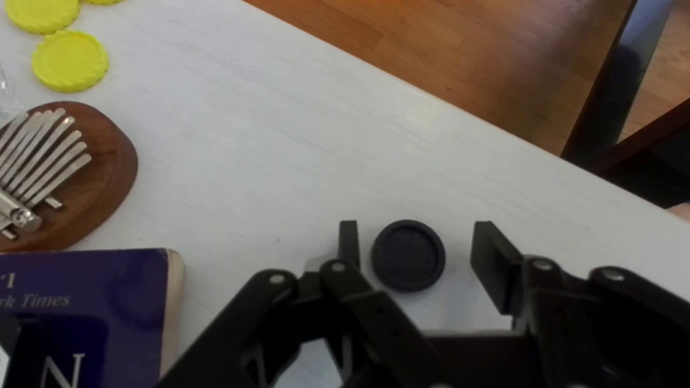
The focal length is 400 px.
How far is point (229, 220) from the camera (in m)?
0.17
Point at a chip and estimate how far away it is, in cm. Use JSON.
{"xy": [408, 256], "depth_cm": 16.9}
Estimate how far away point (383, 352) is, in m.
0.08
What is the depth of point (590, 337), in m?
0.09
